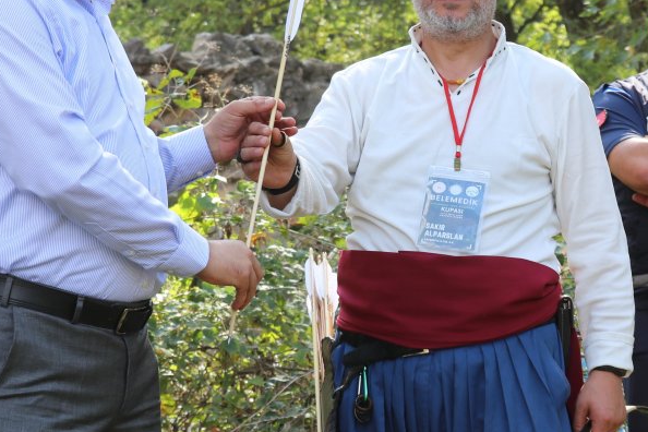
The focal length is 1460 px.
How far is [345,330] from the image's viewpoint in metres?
3.17

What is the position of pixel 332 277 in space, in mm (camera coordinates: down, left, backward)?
(144, -19, -3397)

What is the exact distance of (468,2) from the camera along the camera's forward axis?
318 cm

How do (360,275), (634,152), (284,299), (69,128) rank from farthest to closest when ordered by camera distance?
(284,299)
(634,152)
(360,275)
(69,128)

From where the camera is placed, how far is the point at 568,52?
8.62 metres

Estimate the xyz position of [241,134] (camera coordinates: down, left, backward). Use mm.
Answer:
(-177, 179, -3172)

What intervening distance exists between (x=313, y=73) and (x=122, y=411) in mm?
6661

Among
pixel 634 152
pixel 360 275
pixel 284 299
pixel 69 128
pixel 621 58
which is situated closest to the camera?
pixel 69 128

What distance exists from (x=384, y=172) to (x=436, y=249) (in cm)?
21

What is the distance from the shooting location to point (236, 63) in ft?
28.7

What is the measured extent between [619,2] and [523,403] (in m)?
5.86

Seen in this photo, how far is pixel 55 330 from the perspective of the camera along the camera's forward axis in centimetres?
269

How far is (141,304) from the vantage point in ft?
9.38

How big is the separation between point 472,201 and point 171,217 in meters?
0.70

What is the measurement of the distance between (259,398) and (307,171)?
1.74m

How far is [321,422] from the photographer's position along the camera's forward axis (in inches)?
124

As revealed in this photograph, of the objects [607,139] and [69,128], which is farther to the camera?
[607,139]

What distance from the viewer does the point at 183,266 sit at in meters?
2.72

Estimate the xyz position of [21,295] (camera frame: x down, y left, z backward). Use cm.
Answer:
(15, 56, -269)

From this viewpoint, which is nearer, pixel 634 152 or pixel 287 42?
pixel 287 42

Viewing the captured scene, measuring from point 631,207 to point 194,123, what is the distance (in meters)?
1.99

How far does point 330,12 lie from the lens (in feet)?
49.8

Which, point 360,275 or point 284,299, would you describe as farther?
point 284,299
